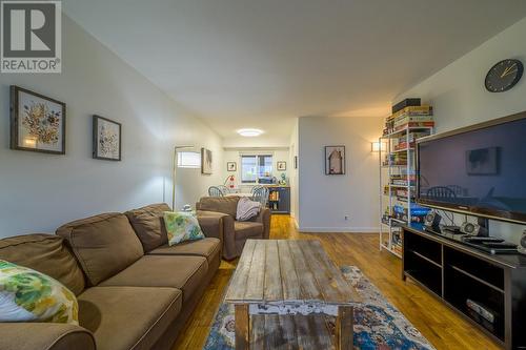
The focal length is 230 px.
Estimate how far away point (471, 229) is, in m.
2.080
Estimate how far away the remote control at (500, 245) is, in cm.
176.6
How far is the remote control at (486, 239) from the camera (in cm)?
188.9
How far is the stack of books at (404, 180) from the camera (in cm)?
310.7
